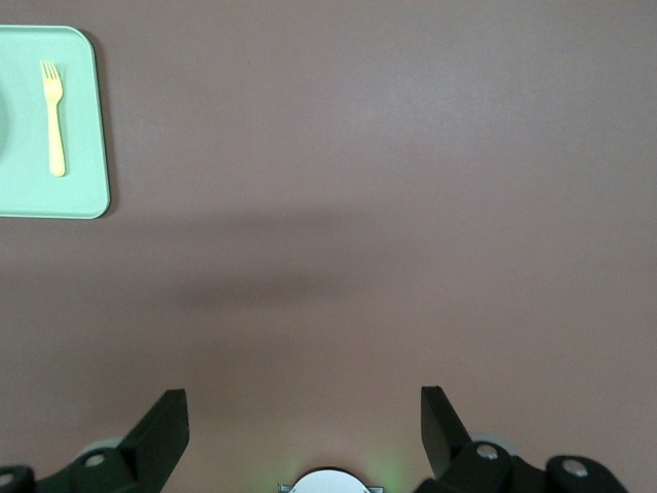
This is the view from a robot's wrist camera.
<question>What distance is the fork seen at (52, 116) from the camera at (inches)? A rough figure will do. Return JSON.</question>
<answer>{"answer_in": 22}</answer>
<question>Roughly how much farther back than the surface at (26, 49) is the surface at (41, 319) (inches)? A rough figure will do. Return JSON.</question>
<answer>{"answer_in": 4}</answer>
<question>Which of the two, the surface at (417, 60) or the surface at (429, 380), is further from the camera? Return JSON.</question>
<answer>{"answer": "surface at (429, 380)"}</answer>
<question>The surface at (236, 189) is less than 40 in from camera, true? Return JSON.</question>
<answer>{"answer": true}</answer>
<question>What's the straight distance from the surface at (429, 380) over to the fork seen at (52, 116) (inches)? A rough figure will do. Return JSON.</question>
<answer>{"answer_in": 27}</answer>
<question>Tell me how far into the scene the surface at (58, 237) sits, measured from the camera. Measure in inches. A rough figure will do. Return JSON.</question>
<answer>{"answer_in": 24}</answer>
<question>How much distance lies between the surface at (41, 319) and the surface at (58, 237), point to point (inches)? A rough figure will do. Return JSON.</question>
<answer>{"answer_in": 6}</answer>
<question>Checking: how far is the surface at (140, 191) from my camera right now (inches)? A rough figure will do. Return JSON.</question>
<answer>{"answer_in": 23}</answer>
